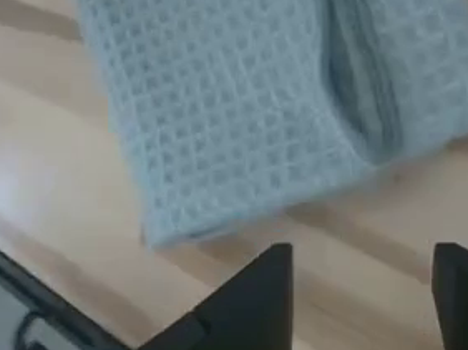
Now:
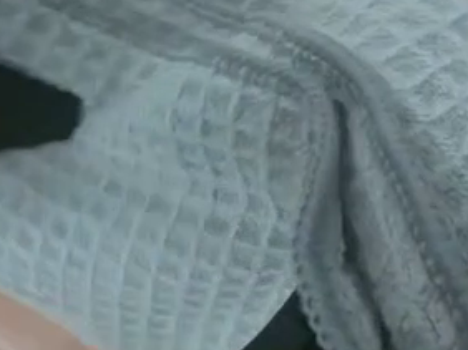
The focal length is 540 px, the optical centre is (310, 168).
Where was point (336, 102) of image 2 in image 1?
out of view
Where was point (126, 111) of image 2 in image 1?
out of view
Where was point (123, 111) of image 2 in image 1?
out of view
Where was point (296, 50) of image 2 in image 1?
out of view
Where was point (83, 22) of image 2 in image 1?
out of view
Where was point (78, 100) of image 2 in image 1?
out of view
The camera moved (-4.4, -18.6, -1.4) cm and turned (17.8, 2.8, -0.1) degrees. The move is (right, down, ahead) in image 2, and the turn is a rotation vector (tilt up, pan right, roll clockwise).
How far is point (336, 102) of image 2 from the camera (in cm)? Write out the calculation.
Match in image 1: out of view, so can't triangulate
Depth ~ 11.0 cm
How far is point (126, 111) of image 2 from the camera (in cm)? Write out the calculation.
Match in image 1: out of view, so can't triangulate
Depth ~ 13.4 cm
